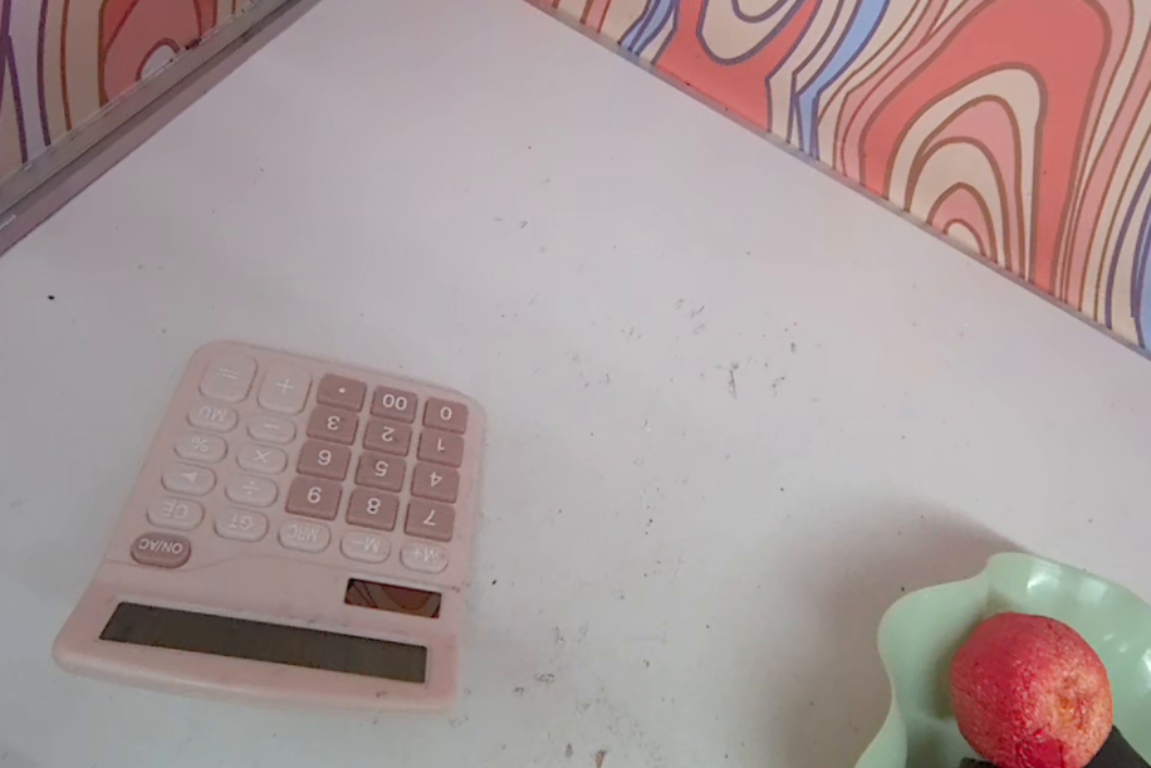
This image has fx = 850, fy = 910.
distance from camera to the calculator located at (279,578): 29.2 centimetres.
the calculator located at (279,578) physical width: 12.2 centimetres.
